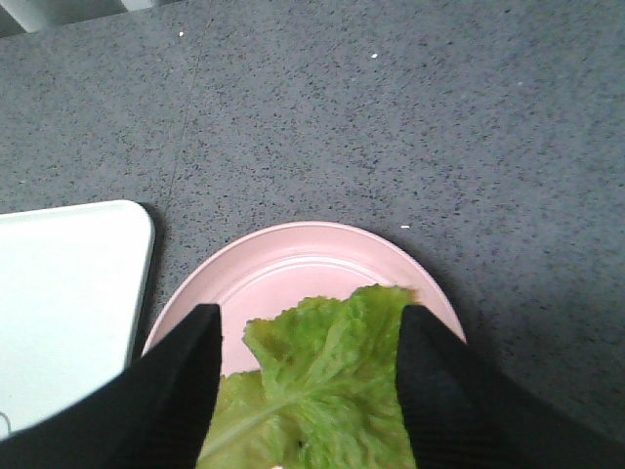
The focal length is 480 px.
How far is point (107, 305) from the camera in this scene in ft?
1.122

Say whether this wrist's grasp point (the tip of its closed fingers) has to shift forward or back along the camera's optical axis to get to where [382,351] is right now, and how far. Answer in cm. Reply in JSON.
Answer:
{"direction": "forward", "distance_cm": 14.8}

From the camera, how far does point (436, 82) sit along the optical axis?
344 millimetres

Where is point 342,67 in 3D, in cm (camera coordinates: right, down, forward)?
(2.5, -11.7, 37.5)

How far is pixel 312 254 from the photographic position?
31.0 centimetres

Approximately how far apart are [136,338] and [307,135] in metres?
0.186

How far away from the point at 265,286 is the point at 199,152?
13.1 cm

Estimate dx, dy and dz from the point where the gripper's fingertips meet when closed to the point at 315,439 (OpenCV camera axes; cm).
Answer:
(0.3, 8.4, 13.2)

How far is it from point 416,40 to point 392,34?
0.021 meters

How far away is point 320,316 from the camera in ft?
0.939

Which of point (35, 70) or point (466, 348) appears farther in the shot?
point (35, 70)

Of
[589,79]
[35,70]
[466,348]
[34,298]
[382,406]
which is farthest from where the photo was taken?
[35,70]

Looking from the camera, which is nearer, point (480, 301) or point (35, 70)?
point (480, 301)

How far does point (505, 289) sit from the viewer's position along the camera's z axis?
271 millimetres

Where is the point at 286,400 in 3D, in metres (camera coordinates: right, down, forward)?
(-0.013, 0.099, 0.264)

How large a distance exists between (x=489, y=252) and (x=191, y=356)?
0.751 feet

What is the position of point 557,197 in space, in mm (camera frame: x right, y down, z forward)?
(144, -12, 284)

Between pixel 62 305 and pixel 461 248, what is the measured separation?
0.281m

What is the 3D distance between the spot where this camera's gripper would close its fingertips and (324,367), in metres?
0.155

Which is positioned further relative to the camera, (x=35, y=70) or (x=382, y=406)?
(x=35, y=70)

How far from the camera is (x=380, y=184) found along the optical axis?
1.058ft

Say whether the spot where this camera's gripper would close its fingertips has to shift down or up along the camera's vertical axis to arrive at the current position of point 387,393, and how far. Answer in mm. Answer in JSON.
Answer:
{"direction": "down", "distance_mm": 61}

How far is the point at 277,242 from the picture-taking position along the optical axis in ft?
1.034

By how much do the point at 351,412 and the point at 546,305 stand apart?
11.9 cm

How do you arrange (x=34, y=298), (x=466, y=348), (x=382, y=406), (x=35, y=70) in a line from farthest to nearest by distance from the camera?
(x=35, y=70), (x=34, y=298), (x=382, y=406), (x=466, y=348)

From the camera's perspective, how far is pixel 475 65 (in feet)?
1.114

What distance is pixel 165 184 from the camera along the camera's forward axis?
37.8 cm
